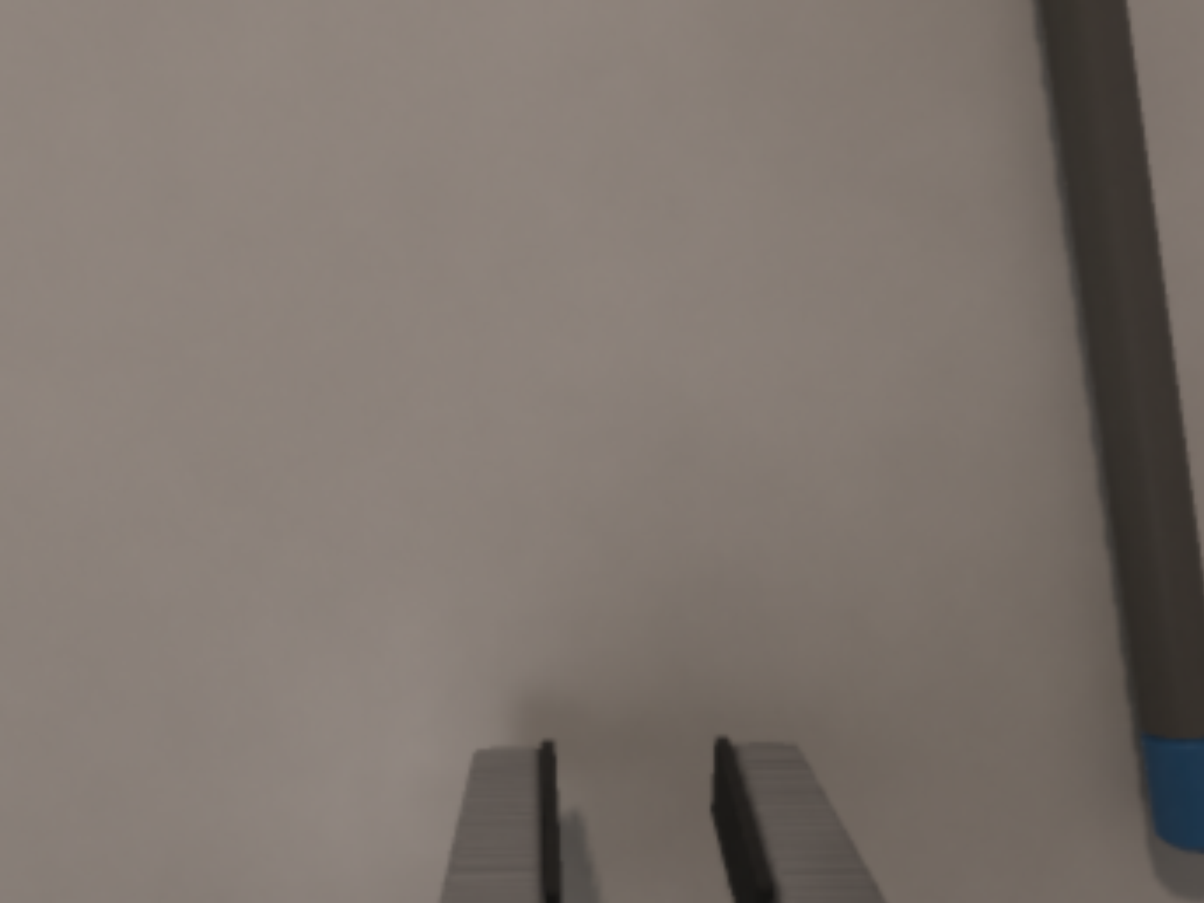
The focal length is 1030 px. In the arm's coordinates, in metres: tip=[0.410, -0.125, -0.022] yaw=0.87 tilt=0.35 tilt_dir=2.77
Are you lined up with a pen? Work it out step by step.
Pen: at (1121, 281)
Going straight down, the gripper lands at: (634, 755)
Gap right in the picture ≈ 0.047 m
Gap up in the picture ≈ 0.049 m
Picture right, in the arm's axes = (cos(yaw), sin(yaw)) = (cos(0.87), sin(0.87)) = (0.645, 0.764)
Picture up, in the arm's axes = (-sin(yaw), cos(yaw)) = (-0.764, 0.645)
Move = gap right × picture right + gap up × picture up = 0.047 × (0.645, 0.764) + 0.049 × (-0.764, 0.645) = (-0.007, 0.068) m
Goal = tip + move = (0.410, -0.125) + (-0.007, 0.068) = (0.403, -0.057) m
Distance to move = √((-0.007)² + 0.068²) = 0.068 m
Lined up (within 0.02 m)? 0.068 ≥ 0.02, so no
